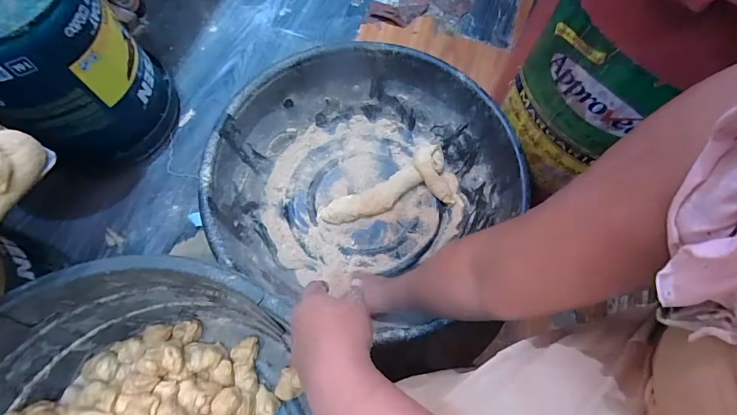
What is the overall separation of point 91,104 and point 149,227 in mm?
247

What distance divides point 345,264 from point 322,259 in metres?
0.05

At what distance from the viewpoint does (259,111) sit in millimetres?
702

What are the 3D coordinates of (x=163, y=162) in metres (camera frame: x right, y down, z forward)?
(-0.441, -0.098, 0.783)

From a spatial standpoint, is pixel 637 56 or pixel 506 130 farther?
pixel 506 130

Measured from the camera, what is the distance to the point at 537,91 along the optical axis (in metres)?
0.57

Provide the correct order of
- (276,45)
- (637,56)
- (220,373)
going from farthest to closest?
(276,45), (220,373), (637,56)

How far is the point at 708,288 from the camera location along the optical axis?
186 mm

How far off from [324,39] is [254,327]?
2.320 ft

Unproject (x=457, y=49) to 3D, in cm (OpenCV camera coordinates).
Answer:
(23.0, -40.8, 93.9)

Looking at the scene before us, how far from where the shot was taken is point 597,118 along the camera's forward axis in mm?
511

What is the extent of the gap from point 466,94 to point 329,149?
30.6cm

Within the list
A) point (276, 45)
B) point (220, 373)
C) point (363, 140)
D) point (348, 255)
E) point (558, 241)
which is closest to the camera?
point (558, 241)

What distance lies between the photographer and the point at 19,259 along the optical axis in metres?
0.58

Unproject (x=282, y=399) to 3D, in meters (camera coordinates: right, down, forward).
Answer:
(-0.146, 0.324, 0.614)

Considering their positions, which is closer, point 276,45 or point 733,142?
point 733,142

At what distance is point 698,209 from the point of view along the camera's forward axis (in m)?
0.19

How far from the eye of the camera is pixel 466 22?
3.245ft

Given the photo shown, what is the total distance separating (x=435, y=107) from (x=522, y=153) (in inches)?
8.42

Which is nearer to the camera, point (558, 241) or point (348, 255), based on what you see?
point (558, 241)

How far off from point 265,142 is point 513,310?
1.882 ft

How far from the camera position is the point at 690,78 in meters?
0.40

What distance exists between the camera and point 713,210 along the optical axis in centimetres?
17.9
